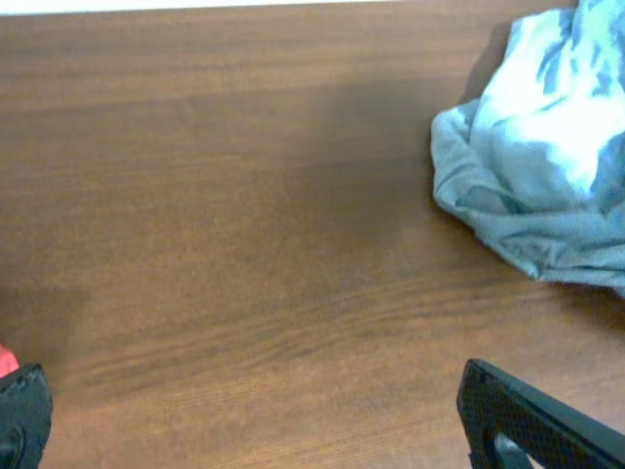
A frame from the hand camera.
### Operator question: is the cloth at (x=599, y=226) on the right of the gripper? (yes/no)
Yes.

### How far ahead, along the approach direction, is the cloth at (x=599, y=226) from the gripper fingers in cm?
24.9

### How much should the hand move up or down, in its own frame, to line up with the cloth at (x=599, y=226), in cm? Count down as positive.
7.5

